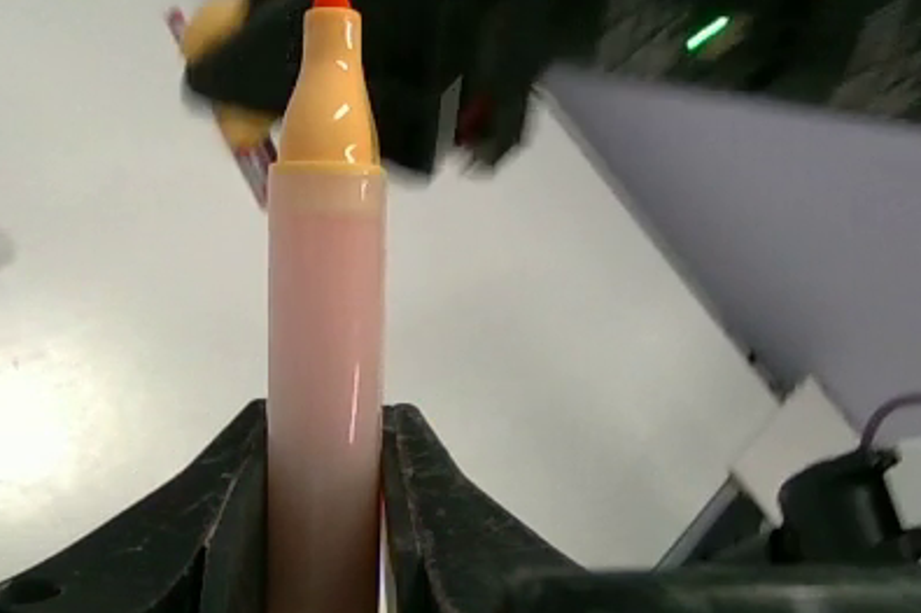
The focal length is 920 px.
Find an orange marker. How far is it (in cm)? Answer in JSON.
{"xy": [327, 182], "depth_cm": 11.1}
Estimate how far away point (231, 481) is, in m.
0.105
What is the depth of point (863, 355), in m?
0.747
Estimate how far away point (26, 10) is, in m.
0.509
